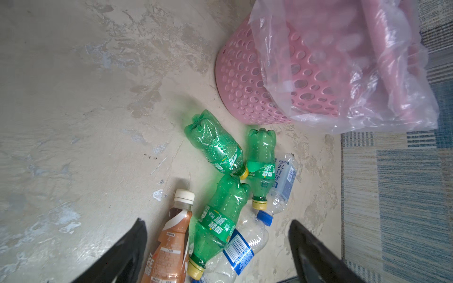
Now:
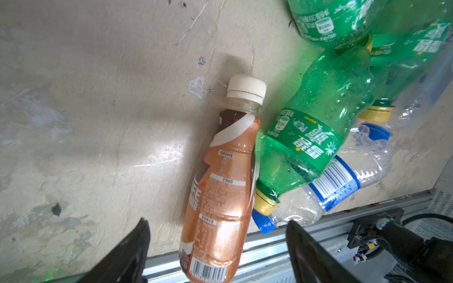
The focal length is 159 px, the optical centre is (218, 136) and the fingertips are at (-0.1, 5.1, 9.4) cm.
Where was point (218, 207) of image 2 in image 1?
[163, 269]
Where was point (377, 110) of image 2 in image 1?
[259, 203]
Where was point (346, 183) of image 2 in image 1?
[243, 250]
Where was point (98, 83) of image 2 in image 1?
[104, 196]
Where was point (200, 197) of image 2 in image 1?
[153, 264]
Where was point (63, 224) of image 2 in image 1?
out of view
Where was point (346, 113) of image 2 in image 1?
[233, 207]
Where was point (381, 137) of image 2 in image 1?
[265, 218]
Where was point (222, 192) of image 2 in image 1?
[166, 258]
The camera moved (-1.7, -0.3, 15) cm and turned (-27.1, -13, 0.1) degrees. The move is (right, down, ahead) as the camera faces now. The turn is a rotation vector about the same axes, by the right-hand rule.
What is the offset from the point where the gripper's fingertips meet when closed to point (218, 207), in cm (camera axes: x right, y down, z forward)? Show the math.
In image 1: (163, 269)
Lens distortion: small, but non-square pixels can throw off triangulation
Depth by eye: about 12.1 cm
Right of the camera: about 0.0 cm
Down from the camera: about 5.1 cm
Offset = (right, down, depth) - fingertips = (0.0, 5.1, 12.1) - (-0.1, 5.1, 9.4) = (0.1, 0.0, 2.7) cm
Would closing now pinch that exact spot? no
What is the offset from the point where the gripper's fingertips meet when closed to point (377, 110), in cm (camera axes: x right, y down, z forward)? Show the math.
In image 1: (259, 203)
Lens distortion: small
Corrected for the turn = (259, 203) rotated by (27.1, 13, -0.1) degrees = (296, 126)
Parallax in x = 296 - 377 = -81 px
Pixels from centre = 296 - 218 = 78 px
Depth = (focal length * move right - pixels from centre * move ahead) / parallax = (159 * (-1.7) - 78 * 15) / (-81) = (-270.3 - 1170) / (-81) = -1440.3 / (-81) = 17.8 cm
Right of the camera: about 17.9 cm
Down from the camera: about -2.7 cm
Offset = (right, down, depth) - fingertips = (17.9, -2.7, 17.8) - (-0.1, 5.1, 9.4) = (18.0, -7.8, 8.4) cm
Would closing now pinch that exact spot? no
